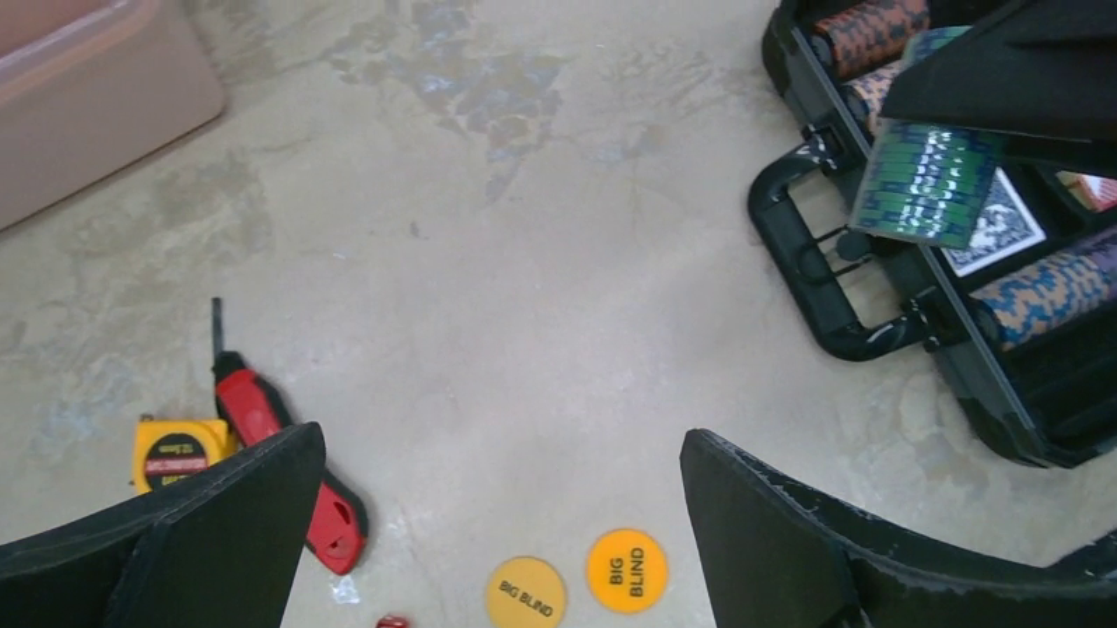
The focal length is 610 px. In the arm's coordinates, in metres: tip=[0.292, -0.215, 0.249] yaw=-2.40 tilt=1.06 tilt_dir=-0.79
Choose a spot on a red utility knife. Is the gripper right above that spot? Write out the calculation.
Red utility knife: pixel (254, 409)
Going straight down, the gripper lands at: (538, 458)
Offset right in the image ~ -0.175 m
Offset up in the image ~ 0.028 m
Image right, in the arm's axes = (cos(yaw), sin(yaw)) = (cos(-2.40), sin(-2.40)) = (-0.737, -0.675)
Image up, in the arm's axes = (-sin(yaw), cos(yaw)) = (0.675, -0.737)
Move = offset right * image right + offset up * image up = -0.175 * (-0.737, -0.675) + 0.028 * (0.675, -0.737) = (0.148, 0.097) m
New position = tip + move = (0.292, -0.215) + (0.148, 0.097) = (0.440, -0.118) m
Distance to move = sqrt(0.148**2 + 0.097**2) = 0.177 m
Lined up (within 0.02 m)? 0.177 >= 0.02, so no
